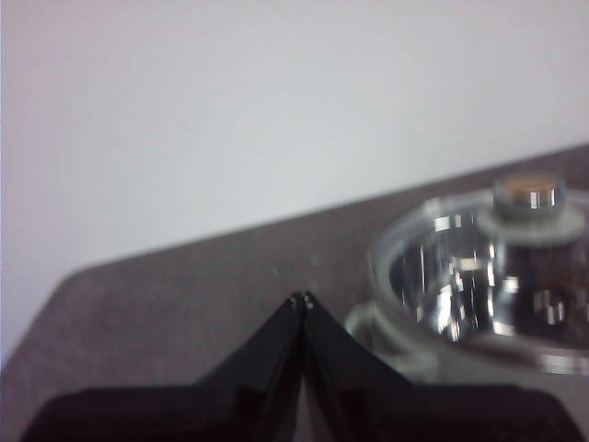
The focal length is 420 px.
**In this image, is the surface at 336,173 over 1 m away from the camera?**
No.

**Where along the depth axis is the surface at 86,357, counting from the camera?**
0.534 m.

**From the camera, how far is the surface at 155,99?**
0.715 m.

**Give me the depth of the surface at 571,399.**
0.226 m.

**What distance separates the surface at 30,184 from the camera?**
0.722 m.

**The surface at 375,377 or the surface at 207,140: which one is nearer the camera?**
The surface at 375,377.

